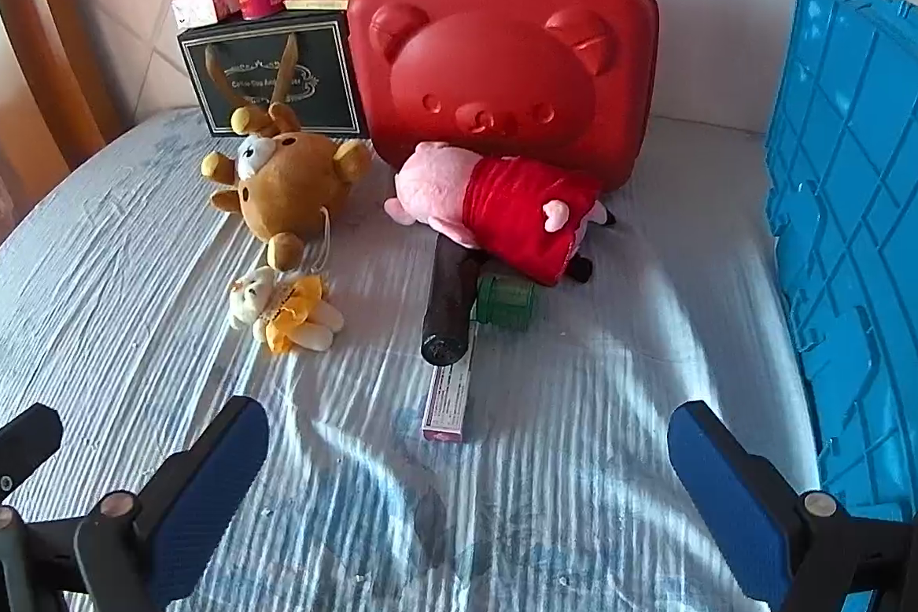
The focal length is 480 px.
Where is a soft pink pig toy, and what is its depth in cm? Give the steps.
Position in the image: (524, 211)
Edges: (483, 249), (523, 157)
Apparent span = sqrt((523 - 483)**2 + (249 - 157)**2) = 100 px
Actual span ~ 8.5 cm
Distance from the camera = focal length * actual span / apparent span = 480 * 8.5 / 100 = 40.8 cm
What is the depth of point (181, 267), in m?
0.473
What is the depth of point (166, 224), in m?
0.528
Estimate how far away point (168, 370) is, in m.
0.381
